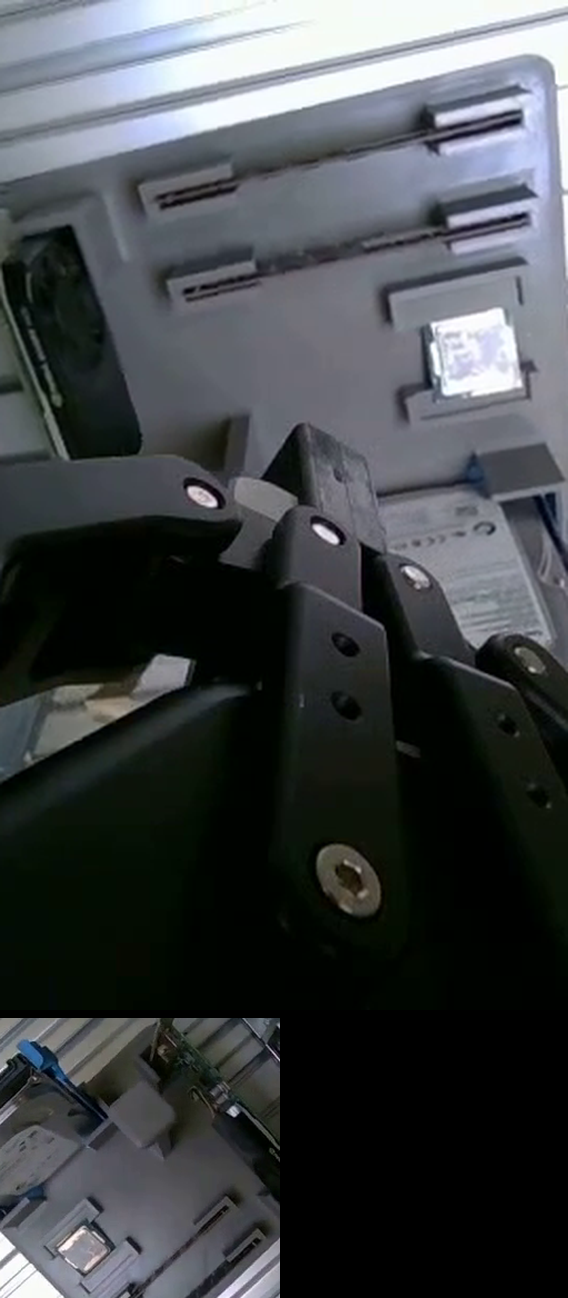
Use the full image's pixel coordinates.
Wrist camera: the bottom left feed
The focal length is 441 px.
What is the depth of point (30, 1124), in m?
0.25
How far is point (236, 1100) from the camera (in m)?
0.30
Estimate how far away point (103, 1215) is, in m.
0.37
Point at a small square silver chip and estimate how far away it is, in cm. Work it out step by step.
Position in the image: (83, 1248)
Edge pixels: (69, 1263), (98, 1234)
Size in pixels = sqrt((98 - 69)^2 + (1263 - 1234)^2) = 41 px
True size ≈ 3.4 cm
Depth = focal length * true size / size in pixels = 441 * 3.4 / 41 = 36.6 cm
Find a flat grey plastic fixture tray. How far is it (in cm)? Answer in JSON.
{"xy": [171, 1187], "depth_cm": 36.9}
